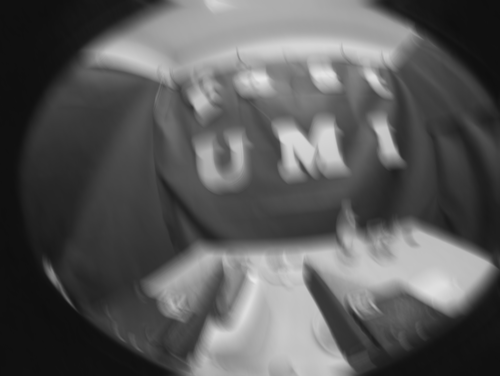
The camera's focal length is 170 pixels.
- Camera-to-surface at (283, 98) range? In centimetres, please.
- Seen from the camera, the surface at (283, 98) lies at a depth of 83.9 cm.
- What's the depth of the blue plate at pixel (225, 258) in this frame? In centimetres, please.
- The blue plate at pixel (225, 258) sits 64.3 cm from the camera.
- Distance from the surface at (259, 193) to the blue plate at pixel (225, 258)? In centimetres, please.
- The vector from the blue plate at pixel (225, 258) to the surface at (259, 193) has a length of 41.1 cm.
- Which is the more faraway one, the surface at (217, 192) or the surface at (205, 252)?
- As for the surface at (217, 192) and the surface at (205, 252), the farther away is the surface at (217, 192).
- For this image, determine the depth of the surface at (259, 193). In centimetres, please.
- The distance between the lens and the surface at (259, 193) is 87.7 cm.
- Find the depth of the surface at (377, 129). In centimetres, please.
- The photo places the surface at (377, 129) at a depth of 71.7 cm.
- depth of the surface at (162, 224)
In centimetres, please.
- In this image, the depth of the surface at (162, 224) is roughly 86.9 cm.
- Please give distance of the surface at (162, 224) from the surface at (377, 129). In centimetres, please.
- From the surface at (162, 224) to the surface at (377, 129) it is 142.0 cm.
